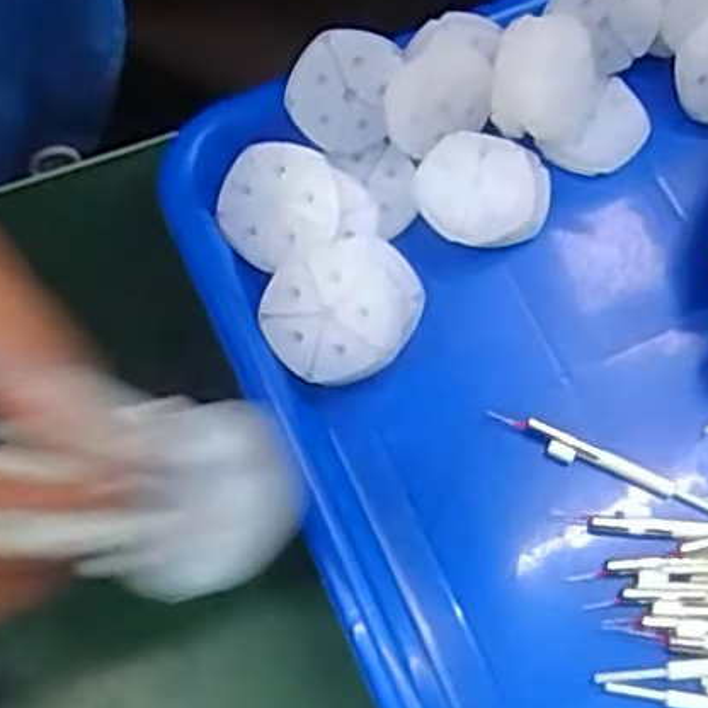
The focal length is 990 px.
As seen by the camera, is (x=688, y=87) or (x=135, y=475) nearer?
(x=135, y=475)

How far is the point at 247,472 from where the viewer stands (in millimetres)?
210

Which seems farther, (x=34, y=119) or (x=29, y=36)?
(x=34, y=119)

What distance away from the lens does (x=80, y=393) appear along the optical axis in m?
0.21

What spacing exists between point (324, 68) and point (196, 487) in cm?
15.5

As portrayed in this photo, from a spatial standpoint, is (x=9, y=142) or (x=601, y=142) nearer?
(x=601, y=142)

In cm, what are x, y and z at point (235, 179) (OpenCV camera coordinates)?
(-3.7, -5.4, 31.1)

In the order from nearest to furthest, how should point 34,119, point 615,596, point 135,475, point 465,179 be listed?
point 135,475 < point 615,596 < point 465,179 < point 34,119

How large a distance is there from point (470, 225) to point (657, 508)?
0.340 ft

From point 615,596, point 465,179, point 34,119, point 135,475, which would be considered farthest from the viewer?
point 34,119

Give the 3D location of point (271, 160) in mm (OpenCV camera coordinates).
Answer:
(-25, -59, 307)

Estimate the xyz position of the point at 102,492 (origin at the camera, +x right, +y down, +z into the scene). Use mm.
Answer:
(-50, 28, 199)

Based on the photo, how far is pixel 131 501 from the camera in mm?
200

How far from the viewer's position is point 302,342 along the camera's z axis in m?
0.29

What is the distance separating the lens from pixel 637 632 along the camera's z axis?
279 millimetres

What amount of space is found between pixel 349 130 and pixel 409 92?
22 millimetres

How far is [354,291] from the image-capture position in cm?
28.5

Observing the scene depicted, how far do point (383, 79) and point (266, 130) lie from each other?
41mm

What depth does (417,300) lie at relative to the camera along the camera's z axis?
0.30 meters

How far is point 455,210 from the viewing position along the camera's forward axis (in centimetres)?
31.4

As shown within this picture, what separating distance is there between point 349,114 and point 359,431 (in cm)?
10.1

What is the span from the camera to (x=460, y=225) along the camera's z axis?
0.31 meters

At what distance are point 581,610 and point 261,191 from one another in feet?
0.52
